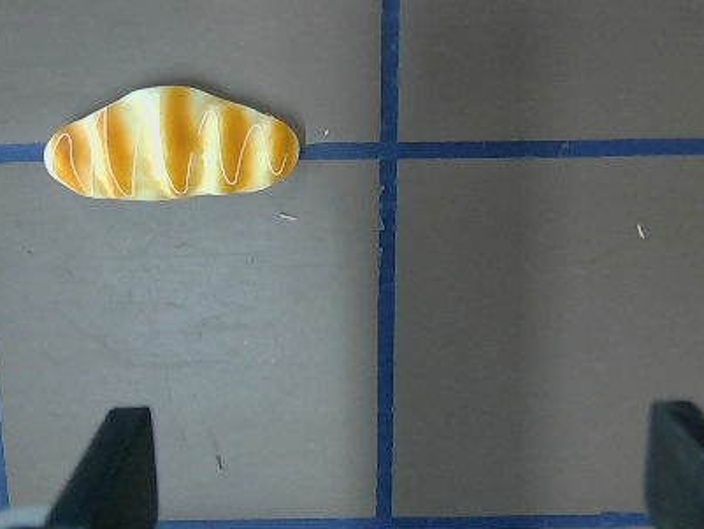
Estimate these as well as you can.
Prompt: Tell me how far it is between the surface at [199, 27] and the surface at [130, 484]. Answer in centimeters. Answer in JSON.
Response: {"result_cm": 35.2}

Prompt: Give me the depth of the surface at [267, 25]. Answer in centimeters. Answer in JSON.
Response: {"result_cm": 43.7}

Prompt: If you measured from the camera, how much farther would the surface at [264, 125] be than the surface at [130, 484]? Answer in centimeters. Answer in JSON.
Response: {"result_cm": 30.6}

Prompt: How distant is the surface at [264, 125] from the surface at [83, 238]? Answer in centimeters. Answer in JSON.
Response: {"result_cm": 12.7}

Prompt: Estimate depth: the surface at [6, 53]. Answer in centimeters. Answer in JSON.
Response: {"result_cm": 43.8}

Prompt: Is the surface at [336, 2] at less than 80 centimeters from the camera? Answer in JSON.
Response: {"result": true}

